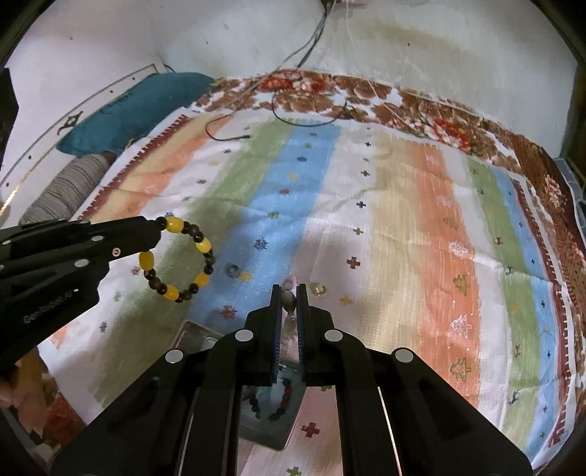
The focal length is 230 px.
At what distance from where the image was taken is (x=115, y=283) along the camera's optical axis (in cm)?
28.5

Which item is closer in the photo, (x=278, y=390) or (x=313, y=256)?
(x=278, y=390)

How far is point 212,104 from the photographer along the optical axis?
2.322 ft

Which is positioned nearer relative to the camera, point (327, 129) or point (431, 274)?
point (431, 274)

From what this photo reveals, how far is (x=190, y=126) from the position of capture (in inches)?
24.15

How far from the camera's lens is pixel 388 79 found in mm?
641

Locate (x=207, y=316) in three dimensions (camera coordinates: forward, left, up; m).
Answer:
(0.267, 0.111, -0.101)

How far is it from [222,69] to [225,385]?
1148 mm

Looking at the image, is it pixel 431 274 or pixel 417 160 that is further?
pixel 417 160

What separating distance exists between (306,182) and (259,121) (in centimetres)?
32.0

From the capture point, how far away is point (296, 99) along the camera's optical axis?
26.43 inches

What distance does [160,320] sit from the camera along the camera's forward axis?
0.255 metres

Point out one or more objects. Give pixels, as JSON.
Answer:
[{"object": "amber bracelet", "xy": [178, 258]}]

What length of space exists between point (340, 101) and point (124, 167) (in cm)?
71.8

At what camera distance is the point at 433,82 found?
0.570m

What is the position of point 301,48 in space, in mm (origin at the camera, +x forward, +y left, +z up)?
(648, -37, 746)

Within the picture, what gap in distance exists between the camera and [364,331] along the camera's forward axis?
0.249m

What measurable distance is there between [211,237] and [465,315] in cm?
41.3
